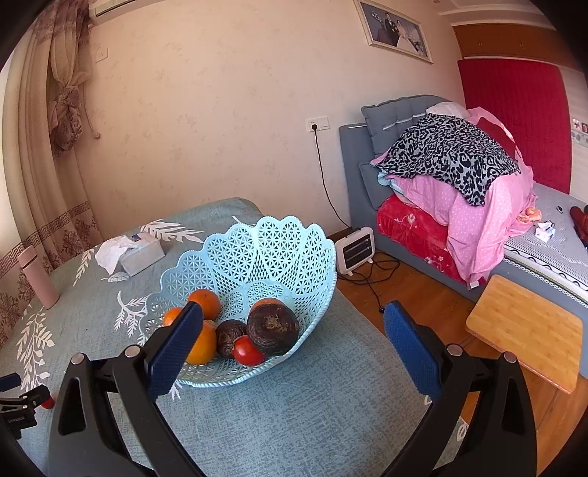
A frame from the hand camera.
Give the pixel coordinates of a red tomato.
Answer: (247, 350)
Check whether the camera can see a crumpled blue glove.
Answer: no
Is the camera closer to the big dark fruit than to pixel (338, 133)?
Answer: yes
